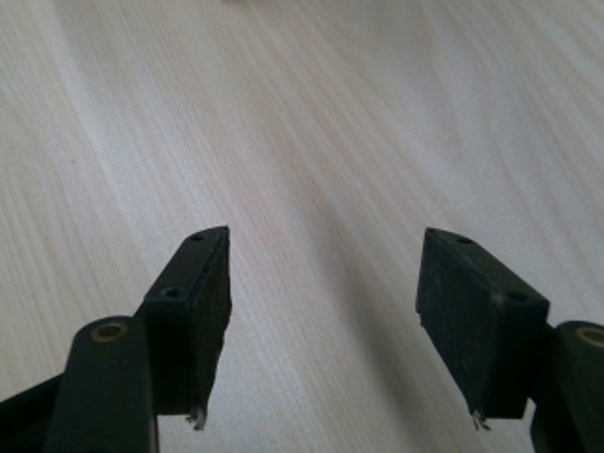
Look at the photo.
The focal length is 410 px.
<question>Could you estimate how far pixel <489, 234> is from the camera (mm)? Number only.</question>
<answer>157</answer>
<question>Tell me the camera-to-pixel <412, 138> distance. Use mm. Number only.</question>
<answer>164</answer>
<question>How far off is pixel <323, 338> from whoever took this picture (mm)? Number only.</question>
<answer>160</answer>
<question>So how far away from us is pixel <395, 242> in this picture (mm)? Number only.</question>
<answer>160</answer>
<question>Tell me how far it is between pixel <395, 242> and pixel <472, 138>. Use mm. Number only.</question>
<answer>50</answer>
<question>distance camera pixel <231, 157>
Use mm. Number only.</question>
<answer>172</answer>
